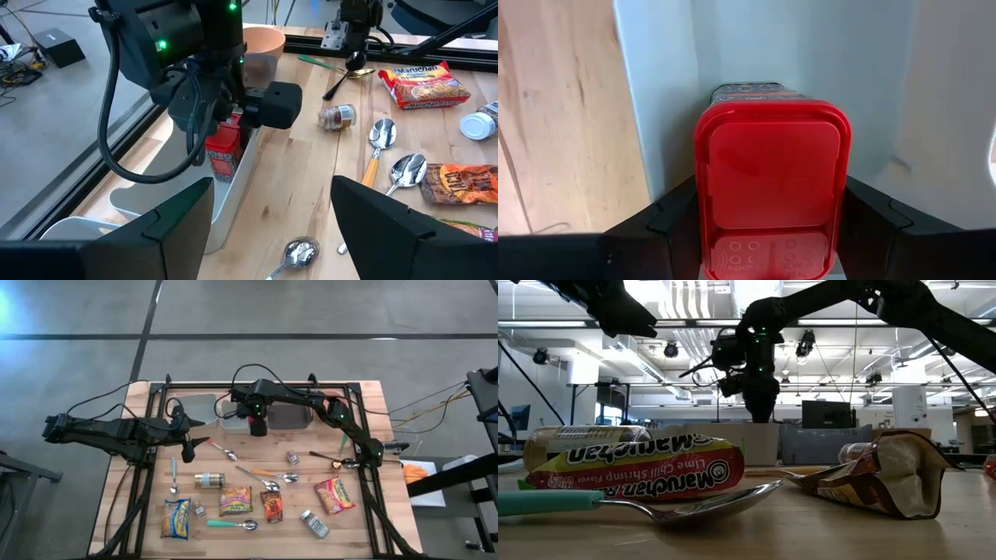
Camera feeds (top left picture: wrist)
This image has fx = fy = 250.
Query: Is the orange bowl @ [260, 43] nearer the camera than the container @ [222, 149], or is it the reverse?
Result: the container
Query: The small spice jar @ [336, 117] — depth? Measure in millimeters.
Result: 445 millimetres
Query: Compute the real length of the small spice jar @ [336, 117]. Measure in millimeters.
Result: 64 millimetres
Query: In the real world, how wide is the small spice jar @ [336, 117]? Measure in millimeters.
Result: 40 millimetres
